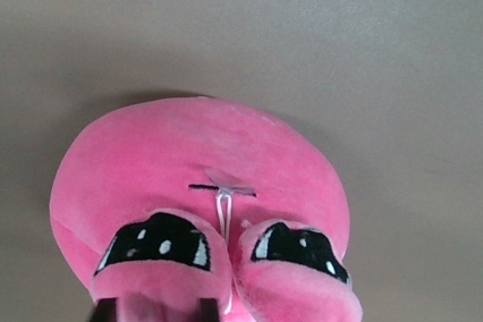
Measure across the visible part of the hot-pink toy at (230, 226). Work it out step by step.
True size ≈ 17.0 cm
Edge pixels: (54, 229), (348, 224)
Size in the image = √((348 − 54)² + (229 − 224)²) = 294 px
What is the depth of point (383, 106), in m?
0.321
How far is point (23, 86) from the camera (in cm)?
32.8
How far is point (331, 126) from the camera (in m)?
0.327
